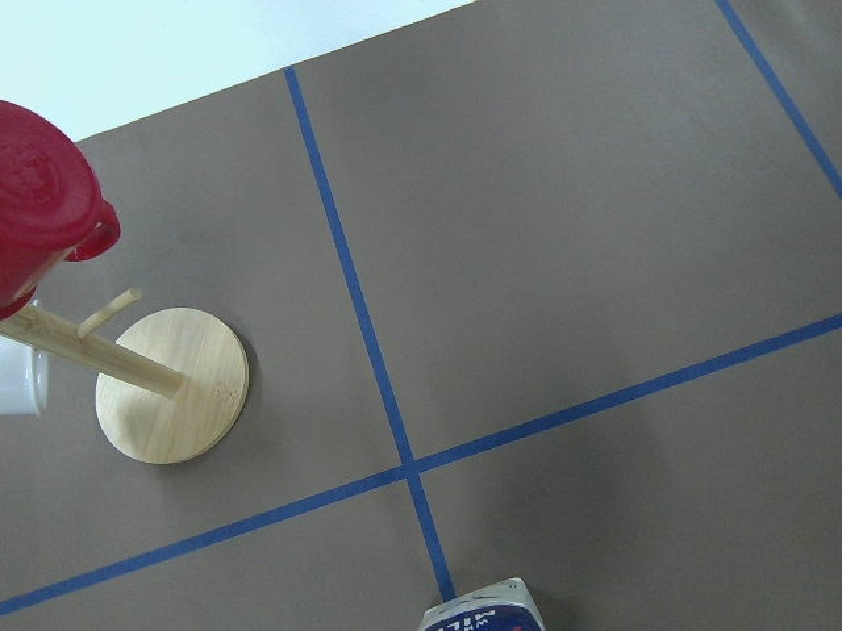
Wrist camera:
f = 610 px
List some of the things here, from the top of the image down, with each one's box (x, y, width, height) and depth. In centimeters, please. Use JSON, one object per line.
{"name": "red mug", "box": [0, 100, 120, 219], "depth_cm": 23.8}
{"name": "white mug", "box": [0, 335, 49, 82], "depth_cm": 36.8}

